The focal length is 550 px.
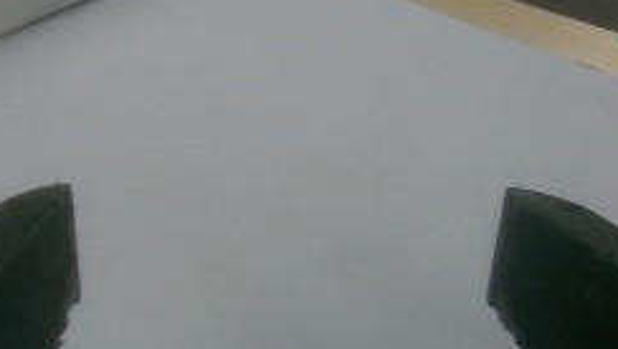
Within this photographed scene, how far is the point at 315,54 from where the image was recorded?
1.206 ft

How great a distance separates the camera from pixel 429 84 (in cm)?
34.7

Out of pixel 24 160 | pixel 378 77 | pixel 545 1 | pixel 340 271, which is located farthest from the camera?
pixel 545 1

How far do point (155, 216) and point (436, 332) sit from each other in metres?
0.136

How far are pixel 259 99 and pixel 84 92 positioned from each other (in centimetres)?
10.9

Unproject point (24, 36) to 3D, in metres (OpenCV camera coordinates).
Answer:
(-0.203, -0.099, 0.369)

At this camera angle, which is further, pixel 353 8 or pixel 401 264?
pixel 353 8

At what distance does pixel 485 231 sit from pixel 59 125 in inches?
9.20

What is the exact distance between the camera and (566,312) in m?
0.086

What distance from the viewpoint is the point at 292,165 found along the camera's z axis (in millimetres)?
290

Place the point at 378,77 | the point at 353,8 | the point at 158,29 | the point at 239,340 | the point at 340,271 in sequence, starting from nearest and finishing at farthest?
the point at 239,340 → the point at 340,271 → the point at 378,77 → the point at 158,29 → the point at 353,8

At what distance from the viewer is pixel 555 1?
1879 mm

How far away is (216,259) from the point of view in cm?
24.5

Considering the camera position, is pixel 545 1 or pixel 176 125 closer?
pixel 176 125

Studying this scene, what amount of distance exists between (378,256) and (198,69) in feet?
0.574

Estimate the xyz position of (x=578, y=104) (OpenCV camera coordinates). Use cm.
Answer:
(15.2, -4.0, 33.8)

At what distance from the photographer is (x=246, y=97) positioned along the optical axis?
33.1 centimetres

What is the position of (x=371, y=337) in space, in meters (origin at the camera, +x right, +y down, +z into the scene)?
(0.024, 0.065, 0.224)

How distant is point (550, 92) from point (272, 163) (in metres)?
0.176

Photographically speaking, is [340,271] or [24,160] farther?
[24,160]

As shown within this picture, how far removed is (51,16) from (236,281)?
0.275m

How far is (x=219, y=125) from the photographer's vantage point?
310 mm

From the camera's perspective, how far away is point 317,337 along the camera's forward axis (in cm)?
22.2
